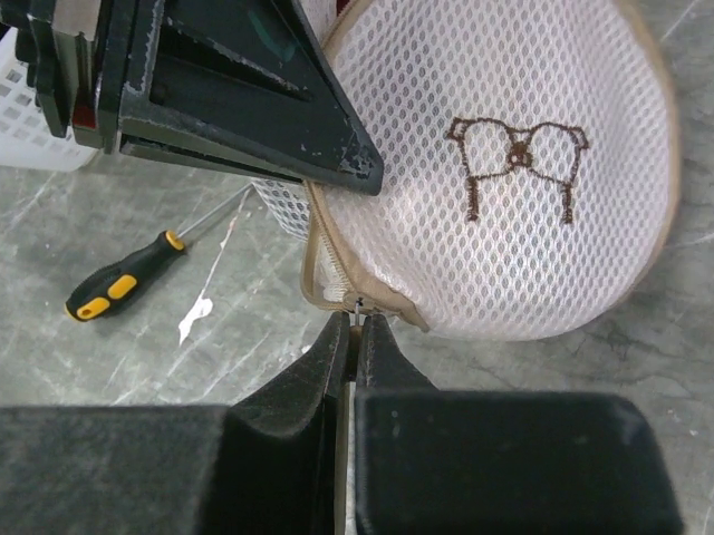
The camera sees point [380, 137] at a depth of 6.3 inches.
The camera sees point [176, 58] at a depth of 5.0 inches.
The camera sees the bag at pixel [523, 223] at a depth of 6.6 inches.
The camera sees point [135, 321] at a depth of 12.8 inches.
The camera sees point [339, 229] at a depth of 5.9 inches.
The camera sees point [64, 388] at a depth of 13.2 inches.
